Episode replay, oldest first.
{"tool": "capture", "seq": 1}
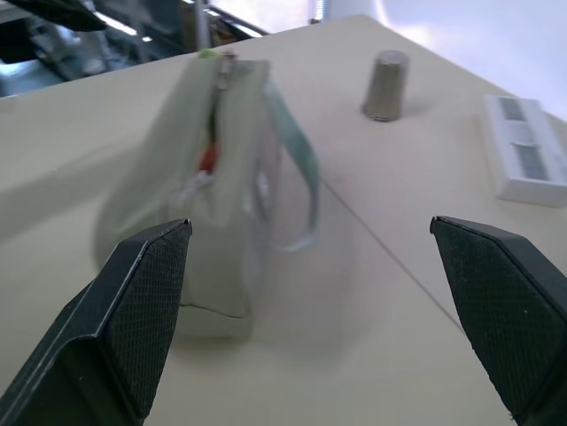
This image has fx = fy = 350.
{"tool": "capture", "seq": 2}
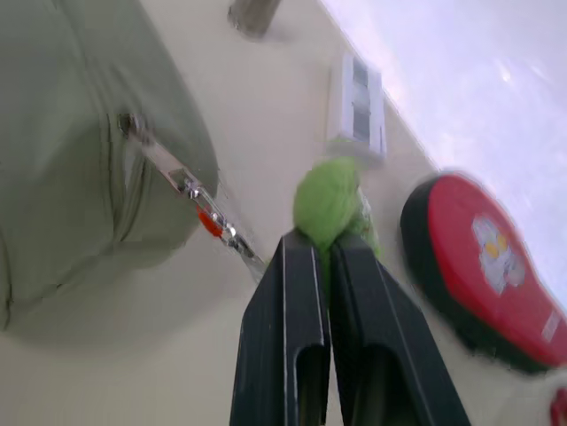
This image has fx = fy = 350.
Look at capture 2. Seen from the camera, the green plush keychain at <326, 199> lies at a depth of 9 cm.
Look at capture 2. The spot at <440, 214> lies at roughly 39 cm from the camera.
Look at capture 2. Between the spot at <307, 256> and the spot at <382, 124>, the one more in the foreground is the spot at <307, 256>.
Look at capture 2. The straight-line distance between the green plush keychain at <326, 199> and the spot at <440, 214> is 34 cm.
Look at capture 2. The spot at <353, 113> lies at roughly 45 cm from the camera.
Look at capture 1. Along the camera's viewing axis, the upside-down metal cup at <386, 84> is 49 cm out.
